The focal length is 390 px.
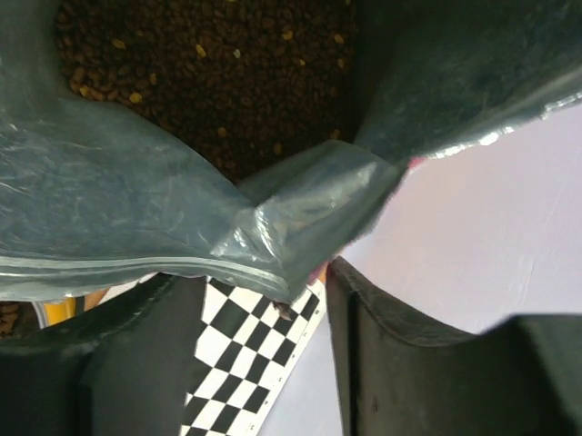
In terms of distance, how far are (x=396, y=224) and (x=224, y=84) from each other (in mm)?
381

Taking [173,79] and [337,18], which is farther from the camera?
[337,18]

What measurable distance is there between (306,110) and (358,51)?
68mm

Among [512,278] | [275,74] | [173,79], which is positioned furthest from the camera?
[512,278]

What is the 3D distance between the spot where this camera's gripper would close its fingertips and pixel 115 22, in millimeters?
253

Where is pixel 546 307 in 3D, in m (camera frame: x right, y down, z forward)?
(0.303, 0.106, 0.469)

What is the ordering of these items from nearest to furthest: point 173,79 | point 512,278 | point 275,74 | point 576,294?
point 173,79 → point 275,74 → point 576,294 → point 512,278

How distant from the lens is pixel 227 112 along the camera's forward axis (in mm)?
340

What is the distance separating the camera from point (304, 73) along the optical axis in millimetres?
347

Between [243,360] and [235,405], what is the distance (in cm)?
6.9

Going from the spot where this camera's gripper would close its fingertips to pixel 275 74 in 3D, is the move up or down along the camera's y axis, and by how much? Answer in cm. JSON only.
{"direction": "up", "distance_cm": 14.3}

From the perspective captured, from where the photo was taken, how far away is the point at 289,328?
1.815 feet

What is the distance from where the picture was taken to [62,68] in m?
0.274

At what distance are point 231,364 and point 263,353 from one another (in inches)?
2.41

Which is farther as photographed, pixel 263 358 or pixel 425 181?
pixel 425 181

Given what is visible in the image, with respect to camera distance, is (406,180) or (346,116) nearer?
(346,116)

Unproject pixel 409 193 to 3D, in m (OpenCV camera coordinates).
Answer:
(0.190, -0.040, 0.632)

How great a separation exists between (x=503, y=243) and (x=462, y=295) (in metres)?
0.089

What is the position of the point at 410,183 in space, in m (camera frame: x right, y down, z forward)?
(0.194, -0.057, 0.640)

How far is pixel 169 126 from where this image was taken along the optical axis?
1.061ft

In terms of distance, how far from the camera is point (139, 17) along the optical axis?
297mm

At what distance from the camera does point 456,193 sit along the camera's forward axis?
0.594 metres

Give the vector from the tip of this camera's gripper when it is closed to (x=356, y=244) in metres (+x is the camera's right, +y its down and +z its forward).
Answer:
(0.116, 0.026, 0.482)

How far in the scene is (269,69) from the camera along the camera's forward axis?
33.9 centimetres

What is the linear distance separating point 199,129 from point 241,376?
32.9 centimetres

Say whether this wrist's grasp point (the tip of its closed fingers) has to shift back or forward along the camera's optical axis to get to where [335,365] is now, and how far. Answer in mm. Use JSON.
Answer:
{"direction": "back", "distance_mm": 91}

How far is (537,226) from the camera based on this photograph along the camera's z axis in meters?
0.518
